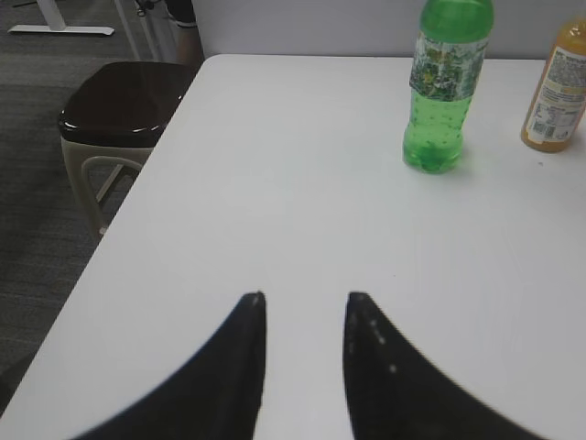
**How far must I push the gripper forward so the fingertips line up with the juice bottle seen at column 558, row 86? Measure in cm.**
35.0 centimeters.

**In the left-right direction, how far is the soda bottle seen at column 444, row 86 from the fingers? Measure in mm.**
128 millimeters right.

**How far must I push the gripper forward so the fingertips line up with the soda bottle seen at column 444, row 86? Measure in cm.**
31.2 centimeters.

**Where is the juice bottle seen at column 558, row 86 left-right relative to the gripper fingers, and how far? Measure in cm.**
24.9 centimeters right.

